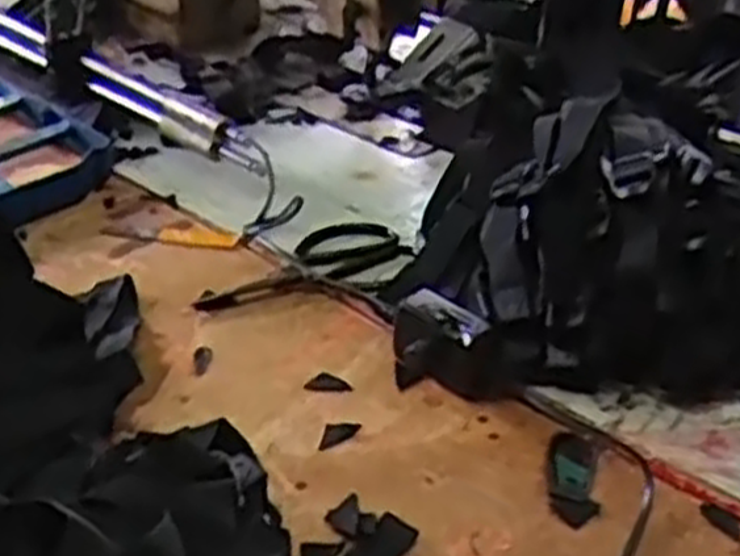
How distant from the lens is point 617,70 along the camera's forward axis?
837 mm

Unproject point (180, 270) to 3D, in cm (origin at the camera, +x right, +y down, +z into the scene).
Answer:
(-14.3, -0.6, 80.2)

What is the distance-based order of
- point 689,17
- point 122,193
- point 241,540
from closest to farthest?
point 241,540 → point 122,193 → point 689,17

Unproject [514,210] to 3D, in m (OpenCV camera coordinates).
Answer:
(0.101, -0.047, 0.730)

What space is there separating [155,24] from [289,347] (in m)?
0.549

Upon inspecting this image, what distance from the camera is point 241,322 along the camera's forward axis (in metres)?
0.760

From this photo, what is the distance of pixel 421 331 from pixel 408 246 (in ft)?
0.434

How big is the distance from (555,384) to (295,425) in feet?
0.576

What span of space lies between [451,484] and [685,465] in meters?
0.147

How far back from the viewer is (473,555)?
1.962ft

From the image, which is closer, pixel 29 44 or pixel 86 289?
pixel 86 289

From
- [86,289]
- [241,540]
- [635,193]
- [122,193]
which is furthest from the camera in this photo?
[122,193]

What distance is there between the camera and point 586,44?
33.72 inches

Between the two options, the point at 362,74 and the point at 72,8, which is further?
the point at 362,74

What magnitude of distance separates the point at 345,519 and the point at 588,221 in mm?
255

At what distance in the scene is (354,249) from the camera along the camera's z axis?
804mm

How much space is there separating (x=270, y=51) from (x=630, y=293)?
616mm

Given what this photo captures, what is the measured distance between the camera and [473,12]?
1121 millimetres

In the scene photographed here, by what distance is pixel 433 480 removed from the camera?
643mm

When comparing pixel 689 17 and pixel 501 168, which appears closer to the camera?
pixel 501 168

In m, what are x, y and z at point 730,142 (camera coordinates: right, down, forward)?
(0.331, -0.124, 0.945)

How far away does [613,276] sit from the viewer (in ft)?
2.200

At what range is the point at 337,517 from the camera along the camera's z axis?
613 millimetres
